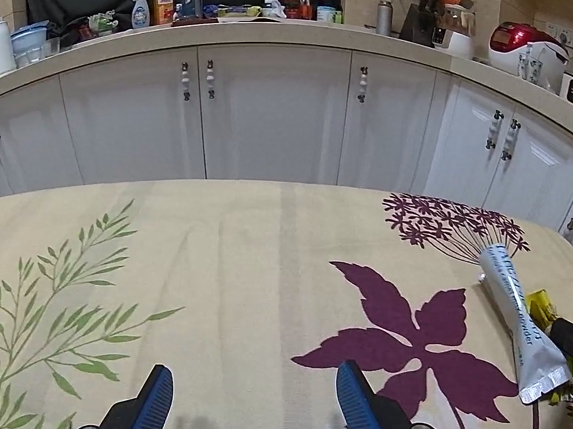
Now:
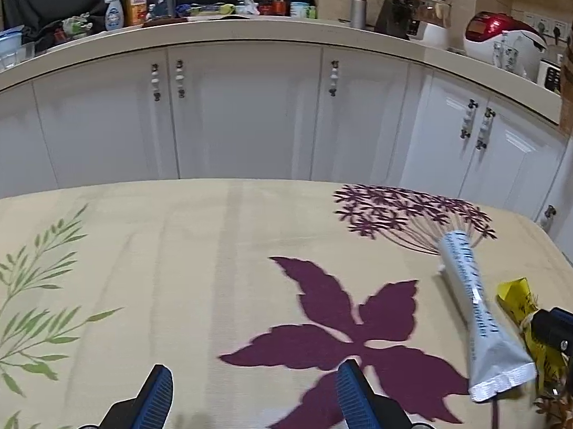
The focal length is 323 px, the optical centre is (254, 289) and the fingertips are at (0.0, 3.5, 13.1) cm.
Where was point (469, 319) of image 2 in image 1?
[513, 327]
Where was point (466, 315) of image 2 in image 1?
[509, 323]
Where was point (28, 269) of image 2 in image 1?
[74, 263]
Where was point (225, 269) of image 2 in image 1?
[288, 272]
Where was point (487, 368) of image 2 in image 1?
[533, 372]
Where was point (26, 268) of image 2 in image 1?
[71, 263]
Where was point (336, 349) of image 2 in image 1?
[400, 352]
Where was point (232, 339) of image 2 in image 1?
[303, 341]
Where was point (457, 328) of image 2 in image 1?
[499, 334]
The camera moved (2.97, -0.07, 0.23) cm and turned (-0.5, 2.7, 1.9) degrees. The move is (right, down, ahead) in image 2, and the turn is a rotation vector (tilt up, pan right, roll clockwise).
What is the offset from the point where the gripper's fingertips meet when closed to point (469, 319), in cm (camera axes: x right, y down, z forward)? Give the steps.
In image 1: (513, 327)
Lens distortion: too large to triangulate
Depth by eye ≈ 15.7 cm
Right of the camera ≈ 12.5 cm
Down from the camera ≈ 1.8 cm
Offset = (right, down, depth) - fingertips = (12.5, 1.8, 15.7) - (0.0, 3.5, 13.1) = (12.5, -1.7, 2.6) cm
Would the fingertips close on that exact spot? no
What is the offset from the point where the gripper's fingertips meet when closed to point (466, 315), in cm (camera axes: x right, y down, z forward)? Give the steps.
In image 1: (509, 323)
Lens distortion: too large to triangulate
Depth by eye ≈ 16.2 cm
Right of the camera ≈ 12.7 cm
Down from the camera ≈ 1.6 cm
Offset = (right, down, depth) - fingertips = (12.7, 1.6, 16.2) - (0.0, 3.5, 13.1) = (12.7, -1.9, 3.1) cm
Would the fingertips close on that exact spot? no
